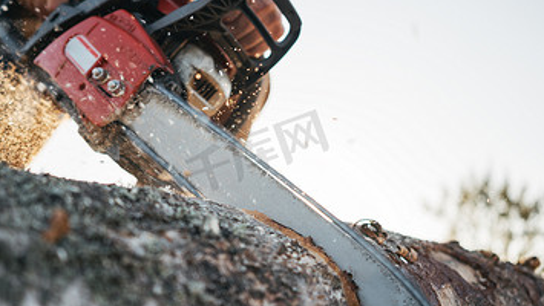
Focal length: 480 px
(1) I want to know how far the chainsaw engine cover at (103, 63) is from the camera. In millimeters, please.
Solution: 614 millimeters
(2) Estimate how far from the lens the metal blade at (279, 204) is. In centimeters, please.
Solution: 47.9 centimeters
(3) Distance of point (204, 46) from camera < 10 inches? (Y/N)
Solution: N
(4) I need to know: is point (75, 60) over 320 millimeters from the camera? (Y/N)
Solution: Y
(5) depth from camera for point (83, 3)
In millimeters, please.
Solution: 646 millimeters
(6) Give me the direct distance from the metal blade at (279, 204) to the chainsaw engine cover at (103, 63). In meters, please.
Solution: 0.302 meters
